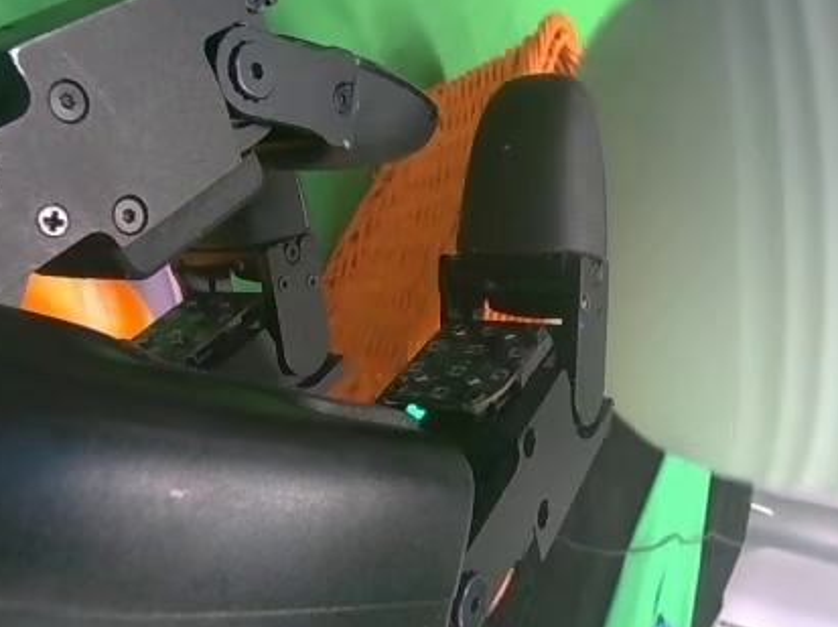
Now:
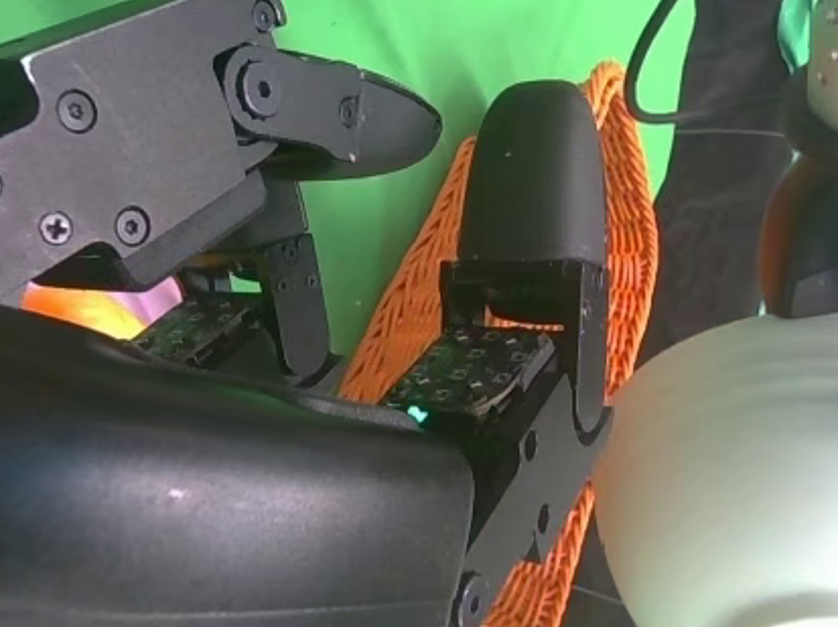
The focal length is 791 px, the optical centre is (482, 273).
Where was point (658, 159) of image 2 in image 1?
hidden
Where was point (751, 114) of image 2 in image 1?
hidden
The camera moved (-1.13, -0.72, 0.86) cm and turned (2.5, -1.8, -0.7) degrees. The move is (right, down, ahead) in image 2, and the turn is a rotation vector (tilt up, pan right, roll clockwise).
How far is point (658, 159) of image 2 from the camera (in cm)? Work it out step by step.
Match in image 1: hidden, so can't triangulate
Depth by eye: about 75.6 cm
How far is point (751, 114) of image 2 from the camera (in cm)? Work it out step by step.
Match in image 1: hidden, so can't triangulate
Depth by eye: about 113.4 cm
